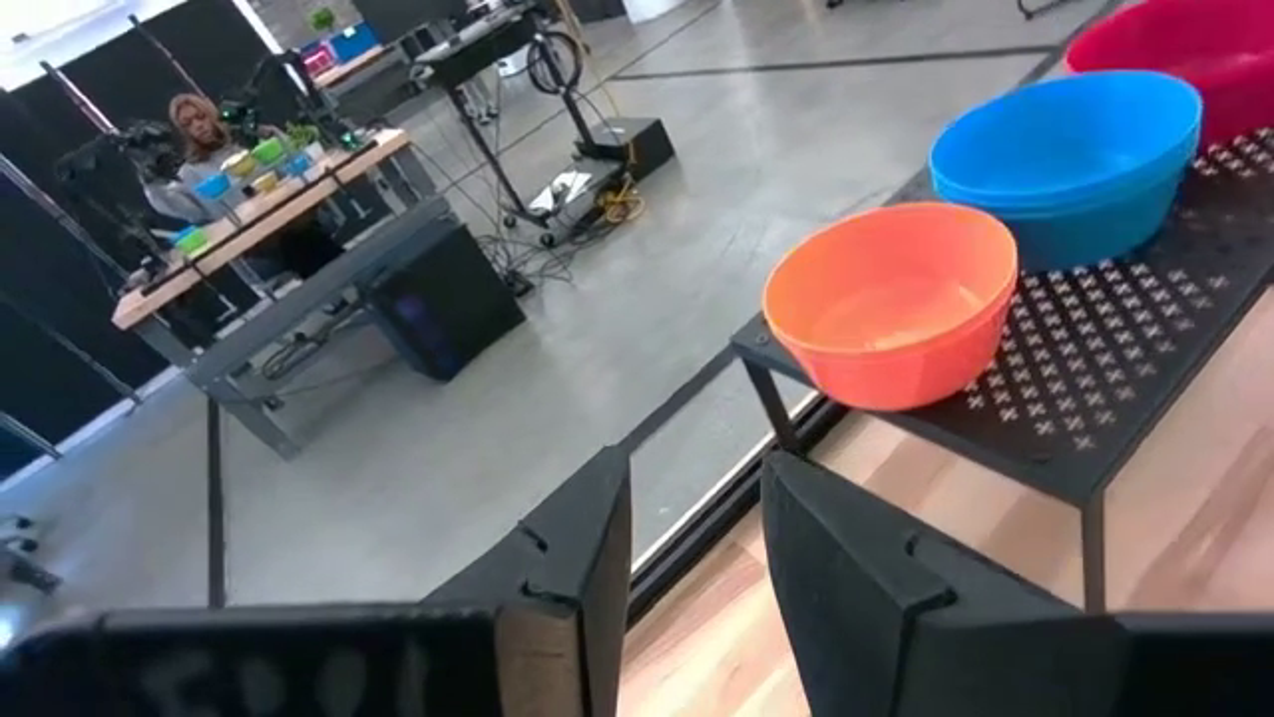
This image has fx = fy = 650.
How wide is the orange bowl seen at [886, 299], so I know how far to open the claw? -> 4.4 in
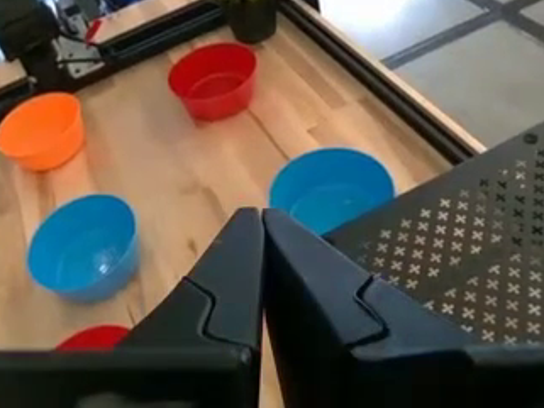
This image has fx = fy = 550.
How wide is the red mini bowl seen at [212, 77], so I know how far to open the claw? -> 4.3 in
